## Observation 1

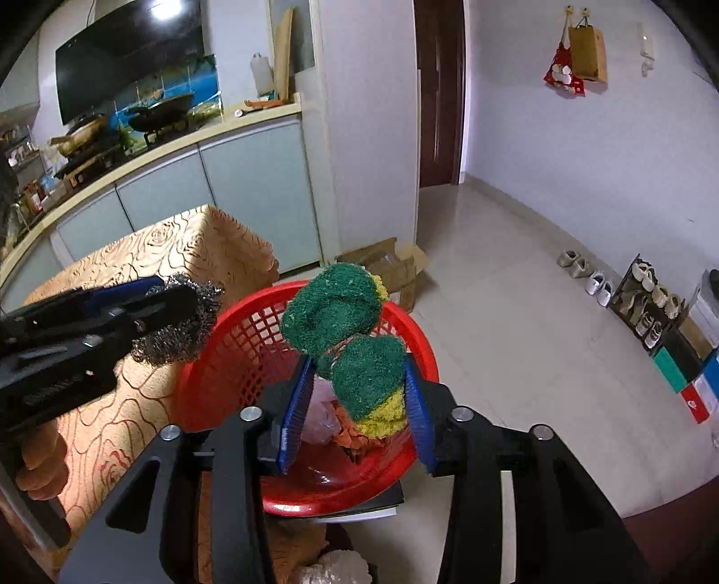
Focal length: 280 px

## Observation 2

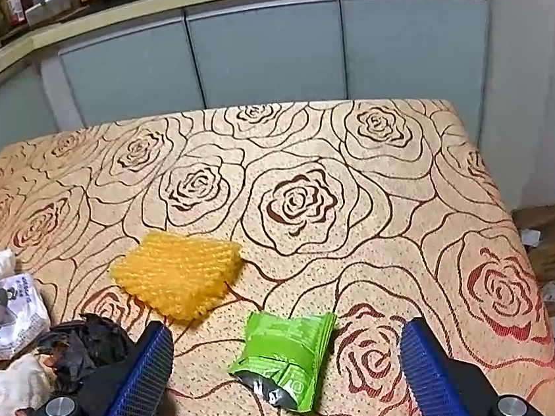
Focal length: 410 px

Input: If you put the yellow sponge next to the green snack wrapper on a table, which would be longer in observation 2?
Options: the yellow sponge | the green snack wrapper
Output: the yellow sponge
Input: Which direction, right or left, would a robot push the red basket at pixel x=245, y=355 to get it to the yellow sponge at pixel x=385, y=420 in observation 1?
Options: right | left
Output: right
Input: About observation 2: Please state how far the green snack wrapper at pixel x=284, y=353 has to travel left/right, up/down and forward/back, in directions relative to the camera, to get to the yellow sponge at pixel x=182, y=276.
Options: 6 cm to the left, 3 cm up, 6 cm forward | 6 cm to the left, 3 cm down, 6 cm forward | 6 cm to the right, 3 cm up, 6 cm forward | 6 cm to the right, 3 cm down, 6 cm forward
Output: 6 cm to the left, 3 cm up, 6 cm forward
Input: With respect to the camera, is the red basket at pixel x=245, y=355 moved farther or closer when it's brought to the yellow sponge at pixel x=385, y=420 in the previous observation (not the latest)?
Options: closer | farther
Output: closer
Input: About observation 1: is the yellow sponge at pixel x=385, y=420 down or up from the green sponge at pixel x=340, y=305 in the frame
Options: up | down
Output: down
